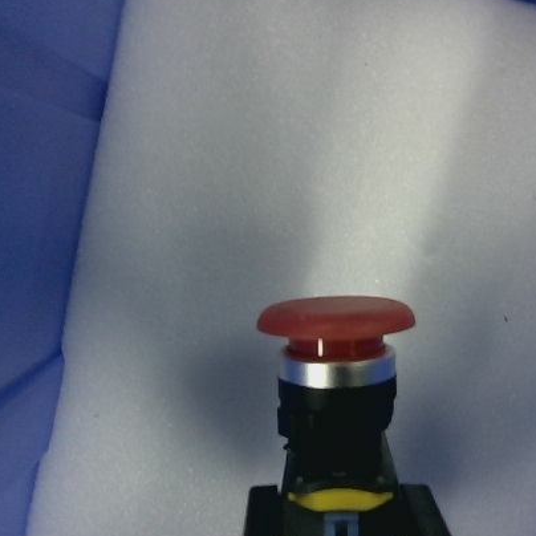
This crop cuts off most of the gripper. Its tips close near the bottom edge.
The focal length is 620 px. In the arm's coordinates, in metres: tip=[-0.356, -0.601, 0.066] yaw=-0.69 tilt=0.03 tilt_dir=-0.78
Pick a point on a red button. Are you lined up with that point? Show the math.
Red button: at (327, 328)
Where the gripper would land: (338, 523)
Error right in the image: about -0.002 m
Error up in the image: about 0.051 m
Image right, in the arm's axes = (cos(yaw), sin(yaw)) = (cos(-0.69), sin(-0.69)) = (0.771, -0.637)
Image up, in the arm's axes = (-sin(yaw), cos(yaw)) = (0.637, 0.771)
Move = error right * image right + error up * image up = -0.002 * (0.771, -0.637) + 0.051 * (0.637, 0.771) = (0.031, 0.041) m
Goal = tip + move = (-0.356, -0.601) + (0.031, 0.041) = (-0.325, -0.560) m
Length of the move = sqrt(0.031^2 + 0.041^2) = 0.051 m
Lined up (within 0.02 m)? 0.051 >= 0.02, so no
